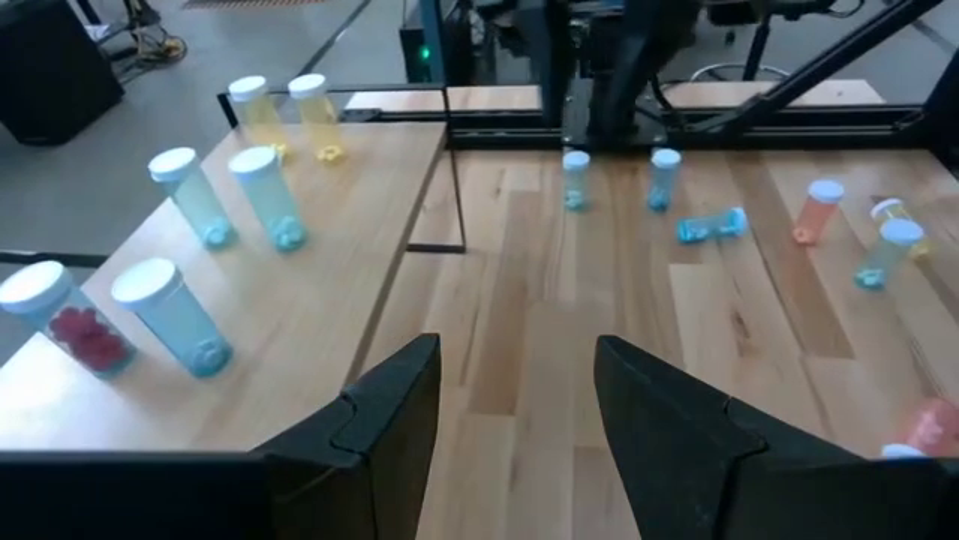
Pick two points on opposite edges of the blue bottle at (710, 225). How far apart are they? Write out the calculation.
Real size ~ 6.7 cm
Endpoints: (678, 231), (746, 220)
Apparent size = sqrt((746 - 678)**2 + (231 - 220)**2) = 69 px
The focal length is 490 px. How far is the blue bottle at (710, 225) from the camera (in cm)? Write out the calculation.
Distance from the camera = focal length * real size / apparent size = 490 * 6.7 / 69 = 47.6 cm
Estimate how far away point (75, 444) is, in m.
0.222
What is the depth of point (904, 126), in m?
0.547
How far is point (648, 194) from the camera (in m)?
0.528
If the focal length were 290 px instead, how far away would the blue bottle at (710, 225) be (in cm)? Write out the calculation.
Distance from the camera = focal length * real size / apparent size = 290 * 6.7 / 69 = 28.2 cm
